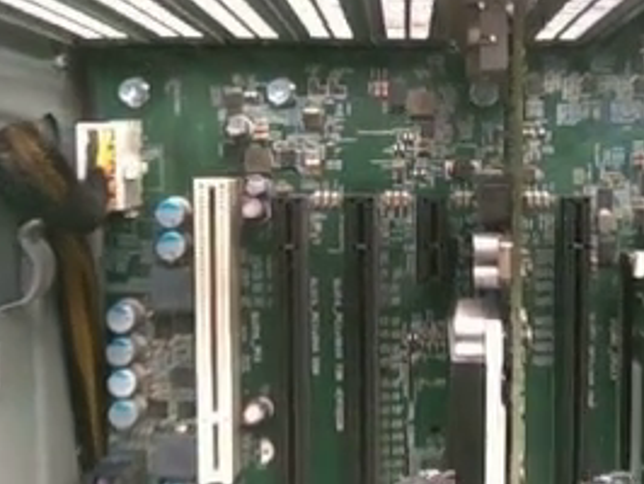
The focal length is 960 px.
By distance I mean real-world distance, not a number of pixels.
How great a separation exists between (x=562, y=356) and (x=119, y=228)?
13.4cm

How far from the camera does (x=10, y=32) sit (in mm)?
242

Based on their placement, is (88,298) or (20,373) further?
(88,298)

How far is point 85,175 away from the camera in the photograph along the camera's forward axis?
249 millimetres

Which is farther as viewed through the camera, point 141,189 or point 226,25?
point 141,189

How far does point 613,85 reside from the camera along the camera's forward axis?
26.9 cm

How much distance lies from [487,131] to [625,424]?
9.6cm

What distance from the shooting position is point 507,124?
250 millimetres

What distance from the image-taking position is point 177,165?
0.927 feet

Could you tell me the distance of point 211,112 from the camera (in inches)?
11.06

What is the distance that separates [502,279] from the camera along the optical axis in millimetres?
210

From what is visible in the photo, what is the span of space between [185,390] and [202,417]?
0.050ft

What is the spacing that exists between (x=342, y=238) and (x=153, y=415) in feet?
0.246

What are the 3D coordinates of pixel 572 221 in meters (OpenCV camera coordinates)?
(0.072, -0.006, 0.267)

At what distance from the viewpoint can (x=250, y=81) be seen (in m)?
0.280

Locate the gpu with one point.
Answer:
[485, 436]

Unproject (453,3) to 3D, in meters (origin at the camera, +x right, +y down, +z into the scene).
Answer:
(0.029, -0.052, 0.204)
